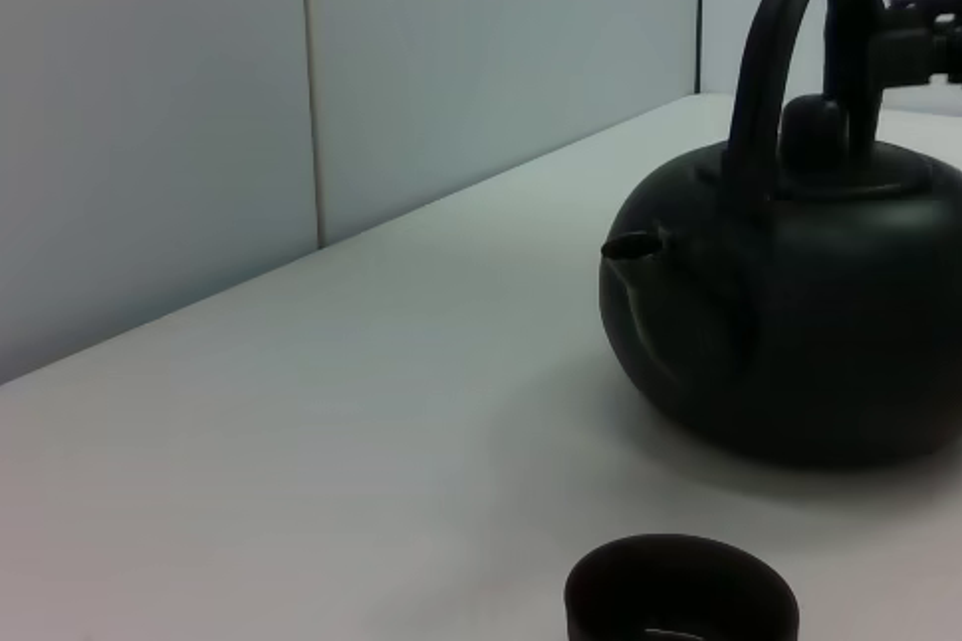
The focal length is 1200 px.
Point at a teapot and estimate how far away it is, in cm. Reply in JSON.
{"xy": [822, 318], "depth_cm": 34.7}
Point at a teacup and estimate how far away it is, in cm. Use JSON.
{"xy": [679, 606], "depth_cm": 29.1}
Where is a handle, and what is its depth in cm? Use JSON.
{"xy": [782, 70], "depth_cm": 35.4}
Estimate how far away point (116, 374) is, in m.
0.472
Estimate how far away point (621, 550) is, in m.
0.289
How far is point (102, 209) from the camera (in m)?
0.501
